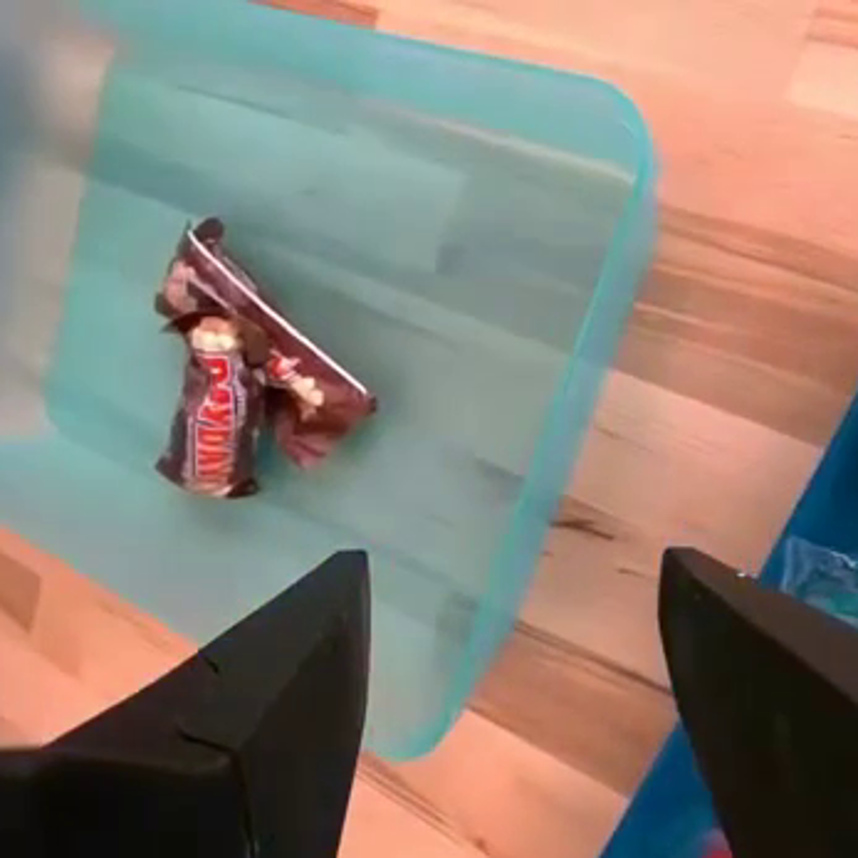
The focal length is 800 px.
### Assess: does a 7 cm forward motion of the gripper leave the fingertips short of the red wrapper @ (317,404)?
Yes.

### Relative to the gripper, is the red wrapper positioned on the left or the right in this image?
Left.

